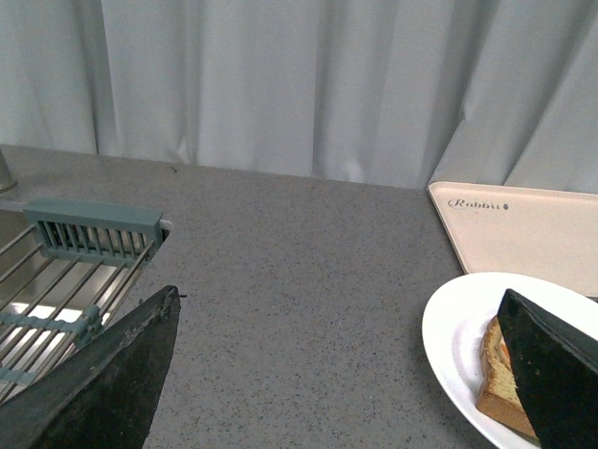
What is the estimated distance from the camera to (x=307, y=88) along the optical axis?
0.600 metres

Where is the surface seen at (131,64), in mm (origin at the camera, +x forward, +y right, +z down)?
(618, -269, -258)

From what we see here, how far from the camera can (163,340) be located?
3.47 inches

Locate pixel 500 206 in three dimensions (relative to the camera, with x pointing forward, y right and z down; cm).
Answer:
(64.5, 34.0, -3.0)

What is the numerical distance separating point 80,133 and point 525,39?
0.746 meters

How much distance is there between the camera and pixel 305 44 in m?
0.565

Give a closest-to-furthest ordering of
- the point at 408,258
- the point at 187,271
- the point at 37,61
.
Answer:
the point at 187,271
the point at 408,258
the point at 37,61

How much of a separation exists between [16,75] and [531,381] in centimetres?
83.4

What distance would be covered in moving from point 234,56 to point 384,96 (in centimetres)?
23.8

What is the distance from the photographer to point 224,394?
32.5cm

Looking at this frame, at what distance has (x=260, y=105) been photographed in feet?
2.053

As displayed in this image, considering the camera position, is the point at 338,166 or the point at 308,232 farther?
the point at 338,166

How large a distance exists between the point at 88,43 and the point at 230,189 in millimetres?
329

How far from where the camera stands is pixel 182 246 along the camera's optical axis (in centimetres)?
50.2

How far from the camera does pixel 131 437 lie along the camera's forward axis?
0.254ft

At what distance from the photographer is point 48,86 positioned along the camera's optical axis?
661 millimetres

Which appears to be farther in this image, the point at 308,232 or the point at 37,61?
the point at 37,61

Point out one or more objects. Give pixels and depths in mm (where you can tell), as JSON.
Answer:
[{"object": "plate", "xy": [455, 321], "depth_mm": 384}, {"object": "wire rack", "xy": [80, 253]}]
